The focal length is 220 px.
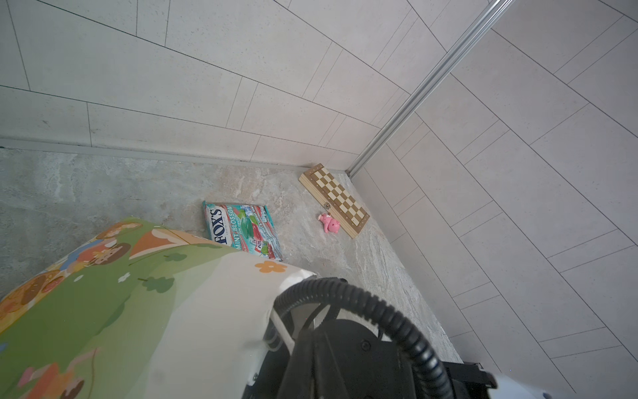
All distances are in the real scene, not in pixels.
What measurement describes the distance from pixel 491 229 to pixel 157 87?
2.868 ft

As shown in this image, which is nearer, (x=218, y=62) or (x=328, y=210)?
(x=218, y=62)

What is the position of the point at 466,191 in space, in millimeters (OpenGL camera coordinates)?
(483, 59, -681)

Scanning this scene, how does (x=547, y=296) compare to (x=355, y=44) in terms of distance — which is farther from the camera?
(x=547, y=296)

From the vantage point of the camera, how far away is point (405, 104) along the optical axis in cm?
77.3

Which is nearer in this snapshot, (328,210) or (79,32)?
(79,32)

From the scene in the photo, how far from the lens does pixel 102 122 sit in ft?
1.307

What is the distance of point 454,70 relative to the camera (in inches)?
26.89

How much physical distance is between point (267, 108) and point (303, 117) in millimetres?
114

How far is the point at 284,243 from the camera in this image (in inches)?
20.40

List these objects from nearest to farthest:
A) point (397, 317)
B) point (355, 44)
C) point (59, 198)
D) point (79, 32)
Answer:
1. point (397, 317)
2. point (79, 32)
3. point (59, 198)
4. point (355, 44)

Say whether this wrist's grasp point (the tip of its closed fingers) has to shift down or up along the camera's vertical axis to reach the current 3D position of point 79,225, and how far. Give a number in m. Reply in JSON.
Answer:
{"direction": "up", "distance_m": 0.034}

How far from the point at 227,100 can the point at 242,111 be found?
4.1 centimetres

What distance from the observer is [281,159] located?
27.83 inches

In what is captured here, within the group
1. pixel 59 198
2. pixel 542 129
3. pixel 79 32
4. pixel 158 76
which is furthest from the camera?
pixel 542 129

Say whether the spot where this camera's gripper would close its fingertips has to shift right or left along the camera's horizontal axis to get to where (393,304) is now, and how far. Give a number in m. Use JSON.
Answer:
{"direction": "right", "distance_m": 0.232}

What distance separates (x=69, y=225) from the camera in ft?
1.054

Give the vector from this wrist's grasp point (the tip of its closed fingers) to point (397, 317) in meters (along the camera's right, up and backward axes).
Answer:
(0.032, 0.016, 0.014)

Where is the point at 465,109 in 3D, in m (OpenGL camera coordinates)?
(0.471, 0.289, -0.669)

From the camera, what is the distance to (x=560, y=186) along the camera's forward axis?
0.545 m

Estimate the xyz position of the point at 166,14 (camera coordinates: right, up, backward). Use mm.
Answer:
(-211, 273, -330)

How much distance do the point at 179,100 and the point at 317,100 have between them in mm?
322

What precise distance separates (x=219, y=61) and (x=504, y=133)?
732 millimetres

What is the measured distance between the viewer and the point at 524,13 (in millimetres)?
570

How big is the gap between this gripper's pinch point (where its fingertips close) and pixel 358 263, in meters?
0.554

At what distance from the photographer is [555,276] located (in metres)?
0.559

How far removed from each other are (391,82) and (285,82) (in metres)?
0.351
